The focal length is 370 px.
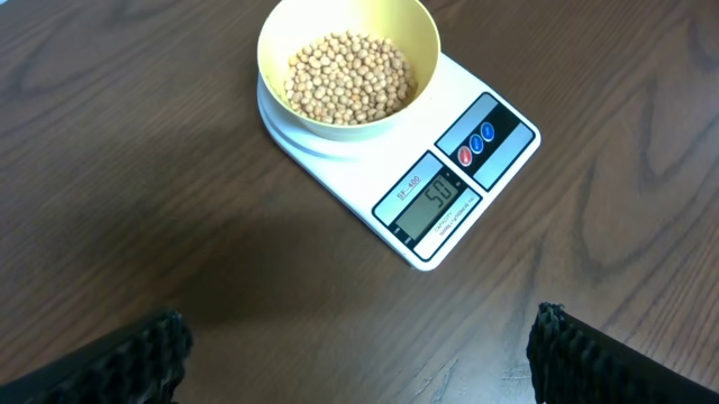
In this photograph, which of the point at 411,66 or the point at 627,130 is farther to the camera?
the point at 627,130

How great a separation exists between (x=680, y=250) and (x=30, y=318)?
1.578 ft

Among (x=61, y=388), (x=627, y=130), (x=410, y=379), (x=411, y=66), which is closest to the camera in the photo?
(x=61, y=388)

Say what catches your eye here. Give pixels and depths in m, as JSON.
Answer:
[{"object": "bowl", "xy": [421, 33], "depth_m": 0.253}, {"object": "scale", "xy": [371, 178], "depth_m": 0.270}]

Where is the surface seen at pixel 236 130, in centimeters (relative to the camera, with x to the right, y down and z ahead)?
(-10.6, -6.1, 30.8)

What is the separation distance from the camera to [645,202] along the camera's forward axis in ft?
0.94

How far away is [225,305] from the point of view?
10.25 inches

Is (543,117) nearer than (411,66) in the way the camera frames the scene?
No

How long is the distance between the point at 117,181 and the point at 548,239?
0.34 metres

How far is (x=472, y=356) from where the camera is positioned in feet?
0.82

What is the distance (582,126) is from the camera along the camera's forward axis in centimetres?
31.0

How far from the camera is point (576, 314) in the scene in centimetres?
25.9

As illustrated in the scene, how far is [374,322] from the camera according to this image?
0.26m

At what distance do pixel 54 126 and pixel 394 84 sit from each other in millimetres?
292

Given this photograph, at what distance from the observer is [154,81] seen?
1.066 ft

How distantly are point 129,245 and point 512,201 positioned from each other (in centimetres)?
29.7

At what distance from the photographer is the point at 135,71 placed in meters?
0.33

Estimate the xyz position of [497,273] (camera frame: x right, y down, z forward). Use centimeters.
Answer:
(9.9, 5.2, 26.8)
